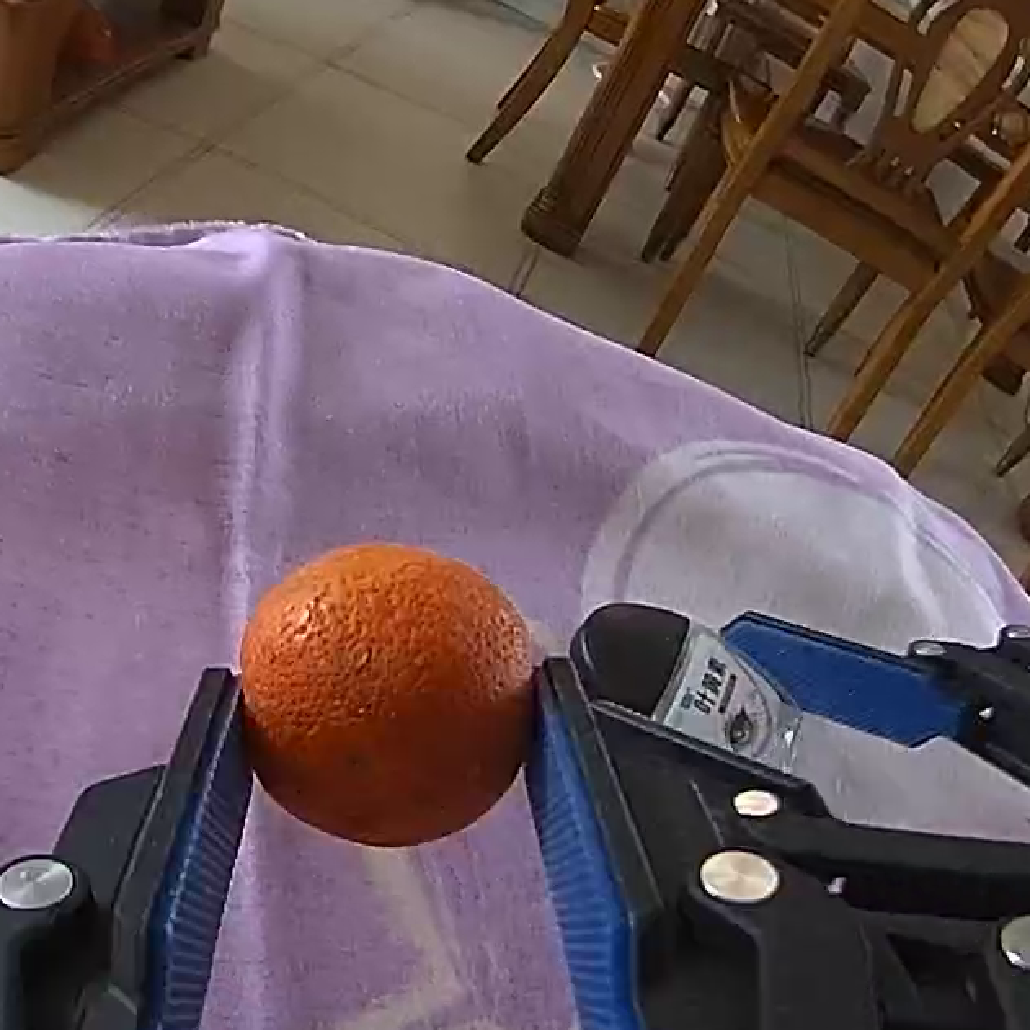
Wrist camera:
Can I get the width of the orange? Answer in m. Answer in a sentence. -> The span of the orange from edge to edge is 0.03m.
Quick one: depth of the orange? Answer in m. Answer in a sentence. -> Seen from the camera, the orange lies at a depth of 0.11m.
